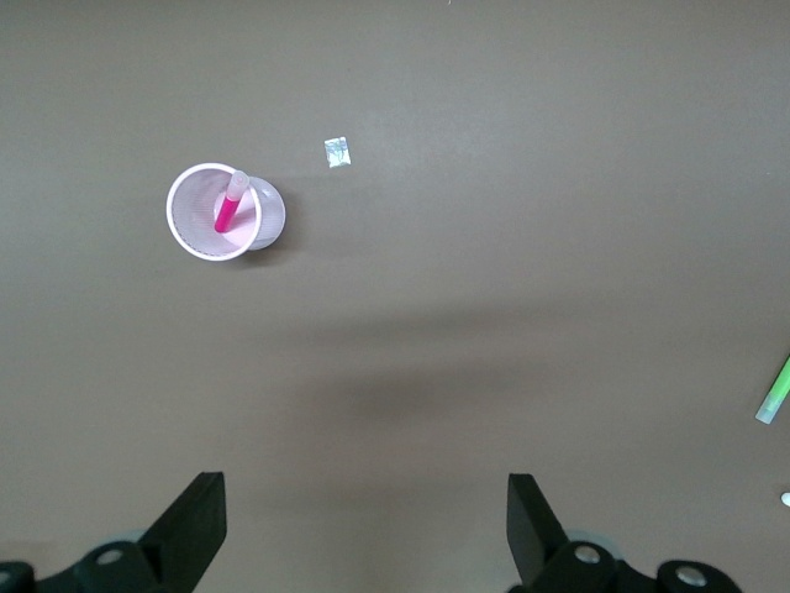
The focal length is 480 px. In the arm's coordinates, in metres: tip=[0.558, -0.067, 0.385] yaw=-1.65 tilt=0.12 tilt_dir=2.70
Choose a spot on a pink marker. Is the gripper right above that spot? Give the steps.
Pink marker: pixel (230, 206)
Going straight down, the gripper lands at: (404, 289)
Offset right in the image: about -0.167 m
Offset up in the image: about 0.096 m
Image right, in the arm's axes = (cos(yaw), sin(yaw)) = (cos(-1.65), sin(-1.65)) = (-0.079, -0.997)
Image up, in the arm's axes = (-sin(yaw), cos(yaw)) = (0.997, -0.079)
Move = offset right * image right + offset up * image up = -0.167 * (-0.079, -0.997) + 0.096 * (0.997, -0.079) = (0.109, 0.159) m
Goal = tip + move = (0.558, -0.067) + (0.109, 0.159) = (0.667, 0.092) m
Distance to move = sqrt(0.109^2 + 0.159^2) = 0.193 m
Lined up (within 0.02 m)? 0.193 >= 0.02, so no
